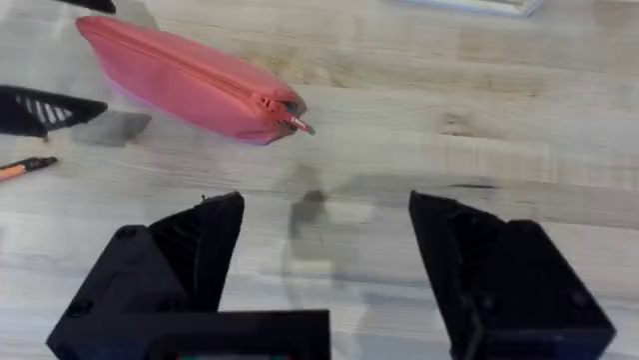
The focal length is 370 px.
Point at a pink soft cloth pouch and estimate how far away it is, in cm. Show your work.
Pixel: (218, 93)
Edges: (88, 41), (310, 128)
Apparent span = sqrt((310 - 88)^2 + (128 - 41)^2) = 238 px
Real span ≈ 23.0 cm
Depth = focal length * real span / apparent span = 370 * 23.0 / 238 = 35.8 cm
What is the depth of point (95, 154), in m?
0.43
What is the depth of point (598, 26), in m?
0.44
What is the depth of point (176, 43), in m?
0.36
